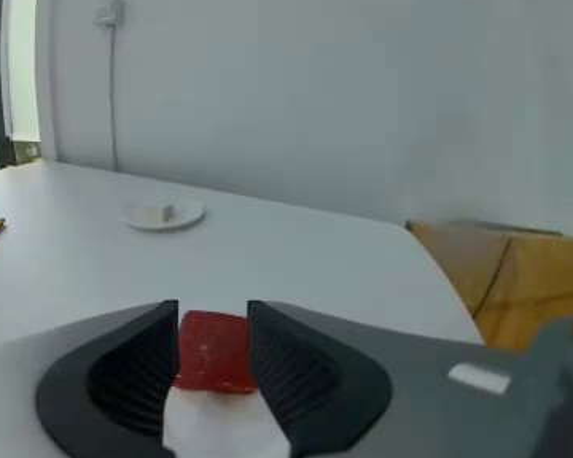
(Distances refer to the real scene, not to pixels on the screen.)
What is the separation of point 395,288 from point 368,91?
0.456 metres

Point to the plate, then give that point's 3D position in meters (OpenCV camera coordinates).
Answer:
[185,215], at (-0.169, -0.020, 0.383)

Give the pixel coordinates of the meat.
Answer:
(215,350)

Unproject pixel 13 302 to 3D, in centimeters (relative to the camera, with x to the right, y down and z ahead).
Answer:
(-26.9, 9.5, 14.6)

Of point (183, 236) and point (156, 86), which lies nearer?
point (183, 236)

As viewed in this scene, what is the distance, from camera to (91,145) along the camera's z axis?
0.588 metres

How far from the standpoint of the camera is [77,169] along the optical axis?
532mm

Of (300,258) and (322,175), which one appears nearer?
(300,258)

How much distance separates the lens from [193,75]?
512mm

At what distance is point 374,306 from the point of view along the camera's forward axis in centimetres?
29.1

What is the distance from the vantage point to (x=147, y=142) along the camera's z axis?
0.592 meters

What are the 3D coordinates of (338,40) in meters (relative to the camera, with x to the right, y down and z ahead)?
(0.151, -0.433, 0.484)

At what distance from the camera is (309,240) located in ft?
1.312

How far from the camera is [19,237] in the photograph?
0.223 m

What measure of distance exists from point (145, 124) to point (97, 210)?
358 millimetres

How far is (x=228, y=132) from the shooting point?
0.585 meters

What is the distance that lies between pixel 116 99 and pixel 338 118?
25.15 inches

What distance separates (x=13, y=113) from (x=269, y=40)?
5.630 feet
